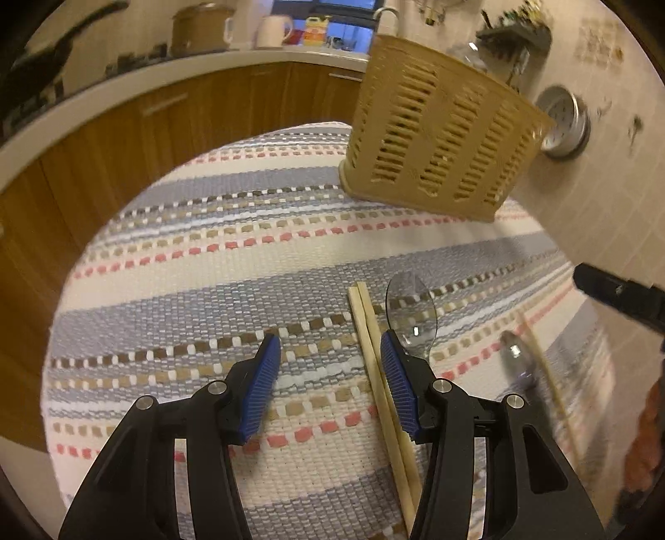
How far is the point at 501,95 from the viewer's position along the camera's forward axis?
0.432 feet

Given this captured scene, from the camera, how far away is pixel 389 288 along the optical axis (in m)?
0.17

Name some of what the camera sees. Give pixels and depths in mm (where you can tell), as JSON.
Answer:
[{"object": "striped cloth", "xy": [216, 258], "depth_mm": 157}, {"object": "slotted basket", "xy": [437, 137], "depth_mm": 174}, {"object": "lone chopstick", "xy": [555, 389]}, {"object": "clear spoon", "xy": [412, 308]}]

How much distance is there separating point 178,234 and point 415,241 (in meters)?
0.19

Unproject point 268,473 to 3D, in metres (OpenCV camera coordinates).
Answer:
(-0.030, 0.092, 0.090)

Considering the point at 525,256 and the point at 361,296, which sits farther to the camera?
the point at 525,256

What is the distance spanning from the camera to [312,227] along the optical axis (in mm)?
190

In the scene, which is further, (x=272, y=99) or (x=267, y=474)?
(x=272, y=99)

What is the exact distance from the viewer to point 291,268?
16.3cm

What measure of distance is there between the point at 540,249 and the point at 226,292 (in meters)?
0.36

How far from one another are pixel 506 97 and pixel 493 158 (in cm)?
6.4

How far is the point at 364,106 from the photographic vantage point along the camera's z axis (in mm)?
174

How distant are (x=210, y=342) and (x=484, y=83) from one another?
0.26 m

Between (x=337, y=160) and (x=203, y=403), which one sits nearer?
(x=203, y=403)

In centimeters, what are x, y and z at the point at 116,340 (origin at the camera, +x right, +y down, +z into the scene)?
(-12.8, 3.8, 10.8)

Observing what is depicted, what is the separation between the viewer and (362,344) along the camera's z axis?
0.14 m

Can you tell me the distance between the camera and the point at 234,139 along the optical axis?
2.417 ft

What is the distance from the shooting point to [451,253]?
0.20 metres
